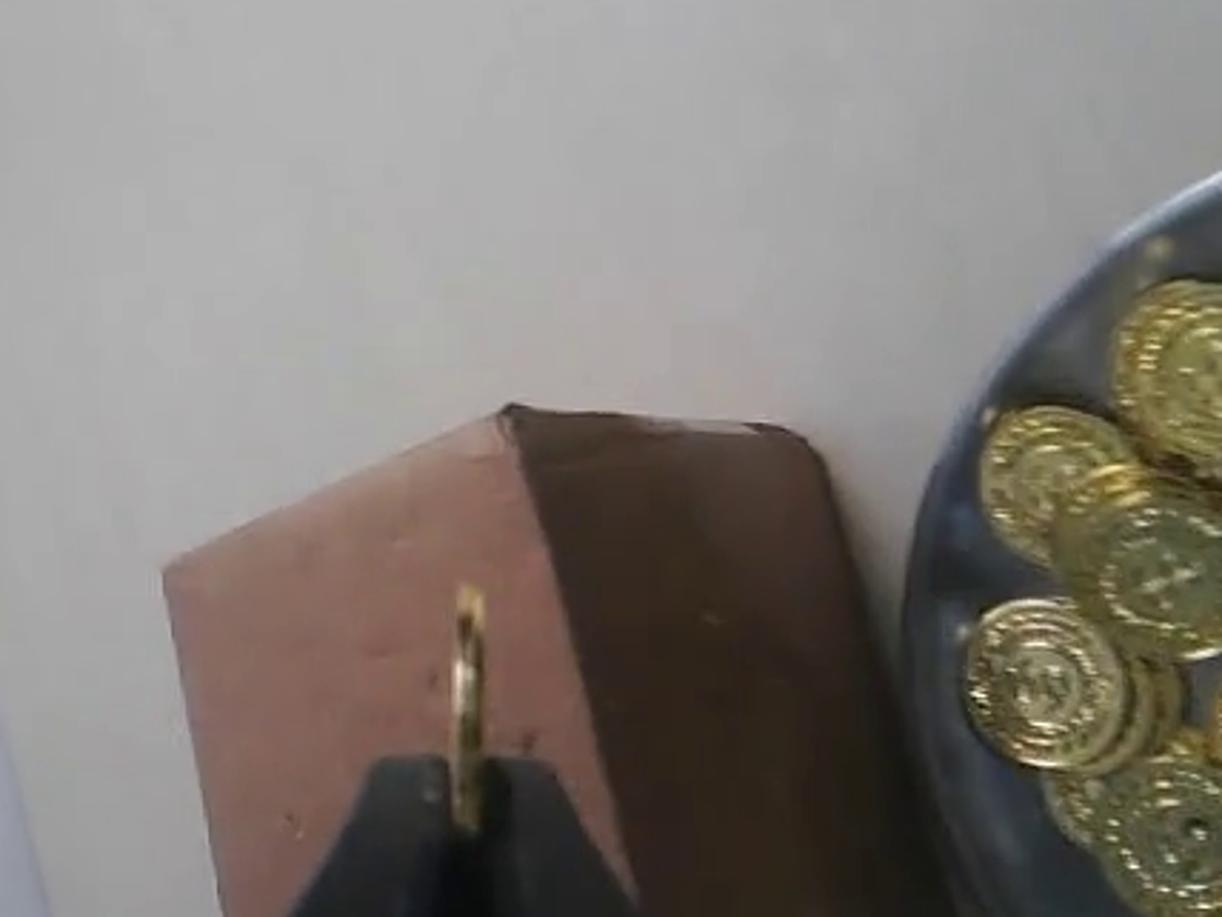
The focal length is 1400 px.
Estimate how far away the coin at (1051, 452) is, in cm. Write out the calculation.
Physical span ≈ 3.0 cm
Edges: (995, 526), (1084, 411)
Apparent span = sqrt((1084 - 995)^2 + (526 - 411)^2) = 145 px
Distance = focal length * physical span / apparent span = 1400 * 3.0 / 145 = 29.0 cm
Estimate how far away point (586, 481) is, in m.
0.282
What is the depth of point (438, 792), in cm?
10.7
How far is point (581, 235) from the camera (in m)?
0.399
